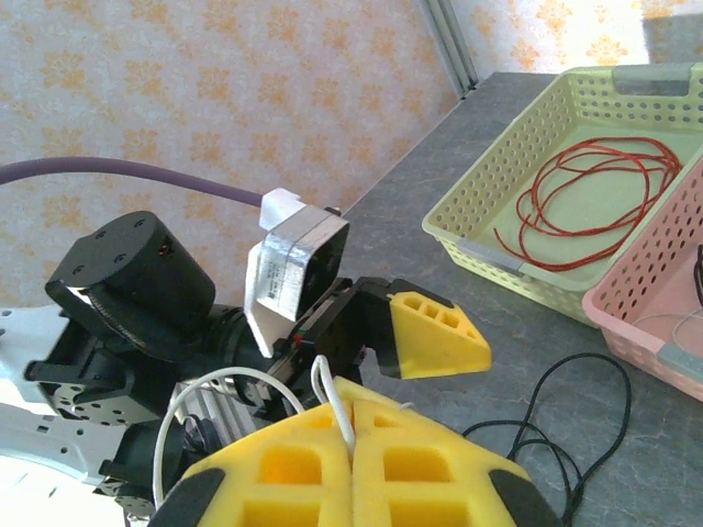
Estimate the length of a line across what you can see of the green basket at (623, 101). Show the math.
Actual size ≈ 29.2 cm
Opposite edges: (499, 282), (643, 66)
Apparent size = √((643 - 499)² + (282 - 66)²) = 260 px
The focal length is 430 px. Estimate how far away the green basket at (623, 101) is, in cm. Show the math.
Depth = focal length × actual size / apparent size = 430 × 29.2 / 260 = 48.3 cm
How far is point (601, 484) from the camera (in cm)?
32.5
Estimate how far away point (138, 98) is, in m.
0.599
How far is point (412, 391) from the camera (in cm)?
46.1
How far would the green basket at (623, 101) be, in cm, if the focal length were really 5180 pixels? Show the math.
Depth = focal length × actual size / apparent size = 5180 × 29.2 / 260 = 581.8 cm
